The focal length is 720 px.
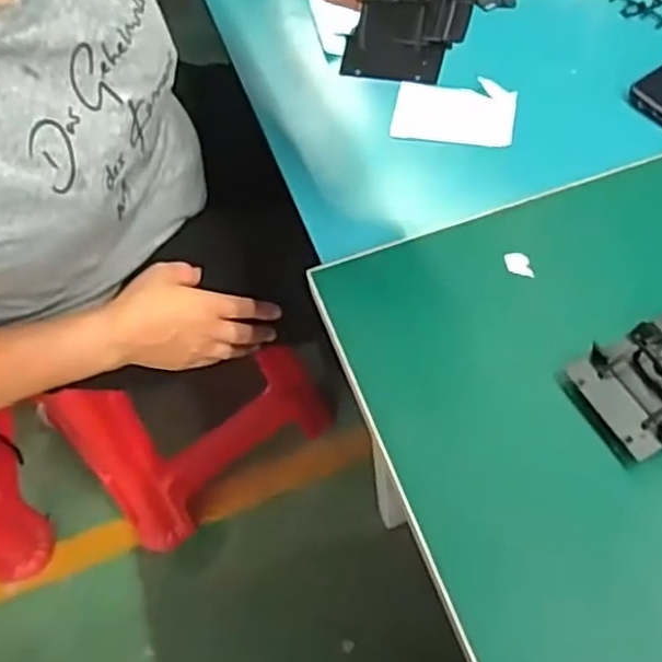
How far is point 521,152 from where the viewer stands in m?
0.587

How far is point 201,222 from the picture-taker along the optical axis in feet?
2.465

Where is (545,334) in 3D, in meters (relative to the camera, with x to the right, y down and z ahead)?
(0.145, 0.002, 0.474)

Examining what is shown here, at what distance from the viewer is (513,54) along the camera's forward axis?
0.657m

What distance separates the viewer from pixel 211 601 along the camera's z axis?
115.0 cm

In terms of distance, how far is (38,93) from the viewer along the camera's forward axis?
1.607ft

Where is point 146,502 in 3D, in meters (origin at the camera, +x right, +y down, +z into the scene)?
(-0.277, 0.262, 1.132)

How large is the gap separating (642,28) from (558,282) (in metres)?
0.331

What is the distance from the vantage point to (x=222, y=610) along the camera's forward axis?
1142mm

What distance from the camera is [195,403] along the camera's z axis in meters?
1.260

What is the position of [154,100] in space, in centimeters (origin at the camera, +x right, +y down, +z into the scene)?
(-13.2, -17.7, 56.0)

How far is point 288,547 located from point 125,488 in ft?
0.872

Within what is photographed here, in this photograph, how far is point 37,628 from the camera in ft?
3.829

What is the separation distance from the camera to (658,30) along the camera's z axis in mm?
656

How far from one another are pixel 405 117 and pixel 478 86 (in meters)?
0.074

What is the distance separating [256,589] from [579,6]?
923 millimetres

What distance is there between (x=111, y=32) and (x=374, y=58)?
0.648 ft

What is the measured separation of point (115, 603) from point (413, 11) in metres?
1.034
